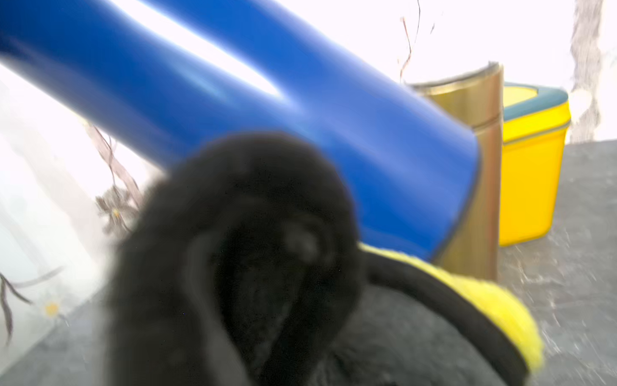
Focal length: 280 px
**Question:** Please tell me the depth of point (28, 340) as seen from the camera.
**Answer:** It's 0.454 m away.

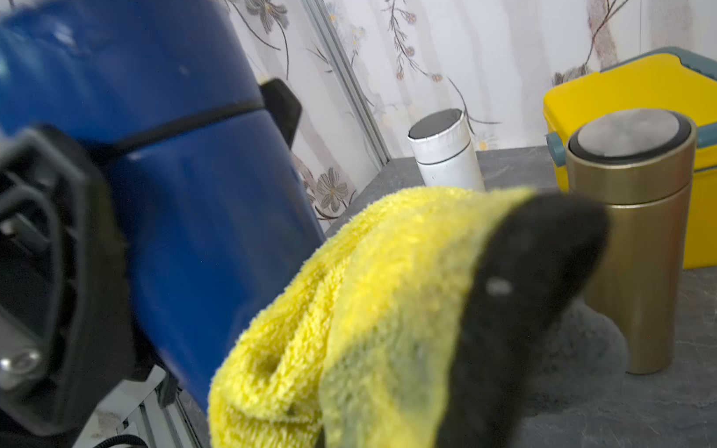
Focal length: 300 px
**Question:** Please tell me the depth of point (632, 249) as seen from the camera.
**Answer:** It's 0.192 m away.

